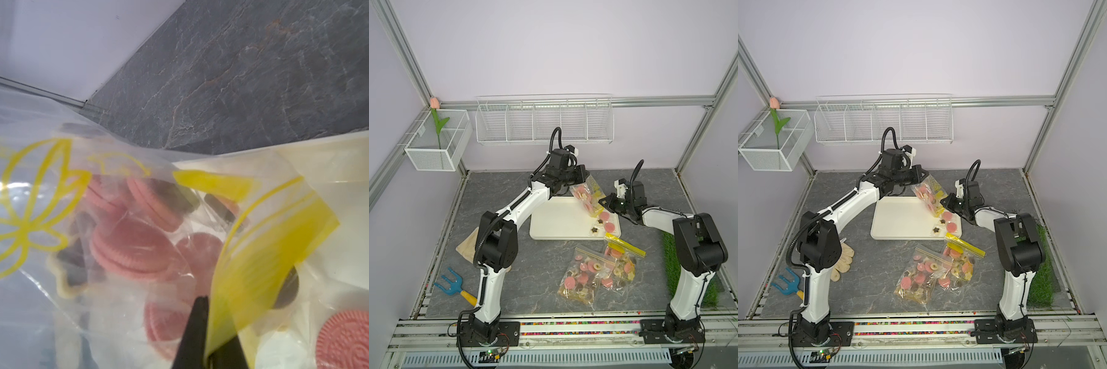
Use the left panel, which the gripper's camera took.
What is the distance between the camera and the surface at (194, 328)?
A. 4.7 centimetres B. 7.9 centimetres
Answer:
B
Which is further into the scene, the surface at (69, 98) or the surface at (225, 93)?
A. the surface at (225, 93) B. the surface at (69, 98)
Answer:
B
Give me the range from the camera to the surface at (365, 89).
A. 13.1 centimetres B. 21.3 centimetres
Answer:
A
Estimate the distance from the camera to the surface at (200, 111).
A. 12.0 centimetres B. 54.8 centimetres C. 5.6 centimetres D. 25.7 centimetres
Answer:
D
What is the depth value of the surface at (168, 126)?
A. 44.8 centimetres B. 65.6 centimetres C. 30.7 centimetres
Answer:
C
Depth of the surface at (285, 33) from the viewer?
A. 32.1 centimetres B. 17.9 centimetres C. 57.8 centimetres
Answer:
B
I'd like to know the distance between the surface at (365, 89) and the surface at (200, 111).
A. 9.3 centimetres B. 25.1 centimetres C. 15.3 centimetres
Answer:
C
